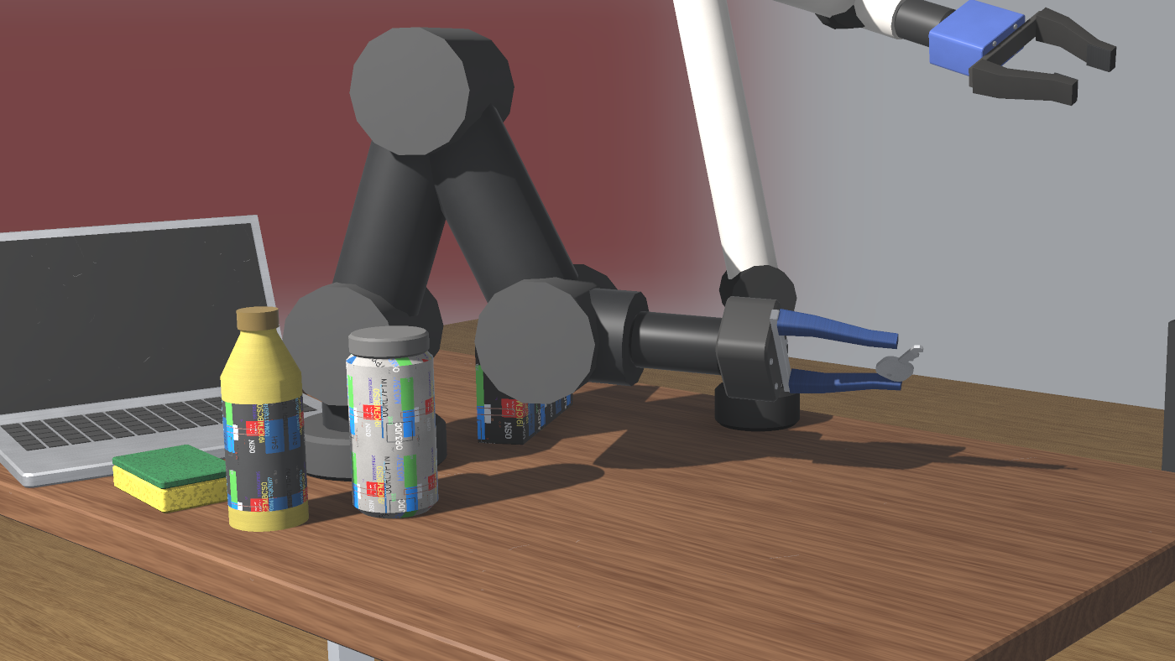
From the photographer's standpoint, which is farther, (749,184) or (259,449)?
(749,184)

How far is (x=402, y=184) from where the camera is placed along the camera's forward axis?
1234 millimetres

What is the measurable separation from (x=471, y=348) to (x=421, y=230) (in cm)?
566.5

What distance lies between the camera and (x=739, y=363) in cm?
119.1

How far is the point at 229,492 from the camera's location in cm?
114.2

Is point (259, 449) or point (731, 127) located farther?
point (731, 127)

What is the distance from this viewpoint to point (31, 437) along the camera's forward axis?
138.1cm

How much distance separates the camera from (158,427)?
141.3cm

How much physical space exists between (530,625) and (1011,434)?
4.471 meters

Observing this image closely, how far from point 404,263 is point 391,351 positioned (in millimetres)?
137

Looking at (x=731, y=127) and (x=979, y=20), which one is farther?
(x=979, y=20)

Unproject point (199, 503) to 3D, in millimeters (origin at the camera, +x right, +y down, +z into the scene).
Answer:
(-298, 133, 1198)

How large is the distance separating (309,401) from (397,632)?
0.597 m

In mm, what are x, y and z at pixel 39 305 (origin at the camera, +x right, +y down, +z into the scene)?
(-520, -23, 1483)

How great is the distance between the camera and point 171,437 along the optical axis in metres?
1.375

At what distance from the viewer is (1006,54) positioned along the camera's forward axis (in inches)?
57.61

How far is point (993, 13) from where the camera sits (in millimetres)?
1479

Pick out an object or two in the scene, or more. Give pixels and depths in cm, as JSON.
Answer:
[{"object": "sponge", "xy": [172, 477], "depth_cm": 119.0}, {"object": "key", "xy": [899, 365], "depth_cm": 118.6}]
